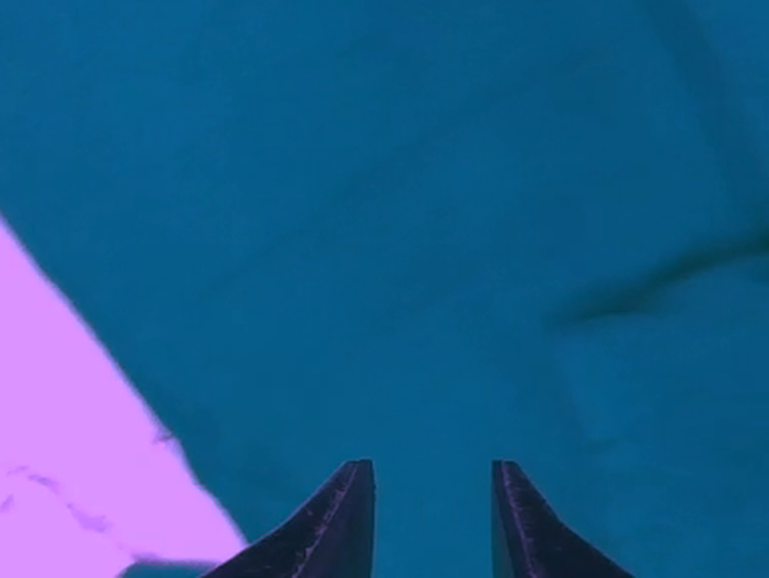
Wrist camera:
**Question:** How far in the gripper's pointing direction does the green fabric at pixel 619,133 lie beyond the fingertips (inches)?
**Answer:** 4 inches

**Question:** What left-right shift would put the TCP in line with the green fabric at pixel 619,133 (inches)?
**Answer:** 2 inches right

